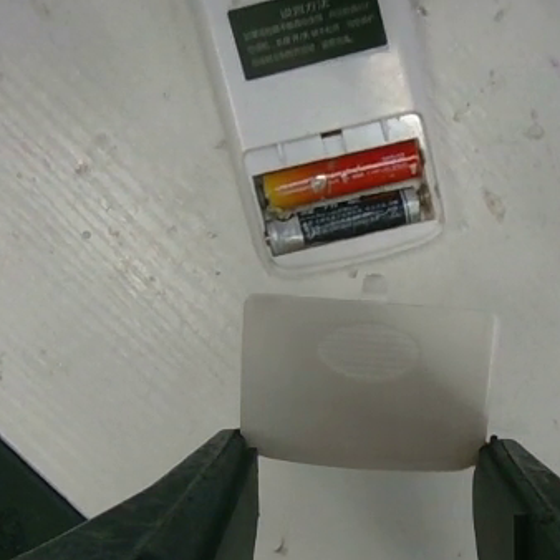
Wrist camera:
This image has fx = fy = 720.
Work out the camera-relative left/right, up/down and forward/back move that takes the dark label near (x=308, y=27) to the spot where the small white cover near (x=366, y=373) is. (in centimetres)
1.5 to the right, 8.5 down, 4.1 back
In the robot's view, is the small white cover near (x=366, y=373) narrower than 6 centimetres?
Yes
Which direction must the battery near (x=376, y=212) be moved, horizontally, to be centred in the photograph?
left
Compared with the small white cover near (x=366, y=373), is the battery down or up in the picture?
up
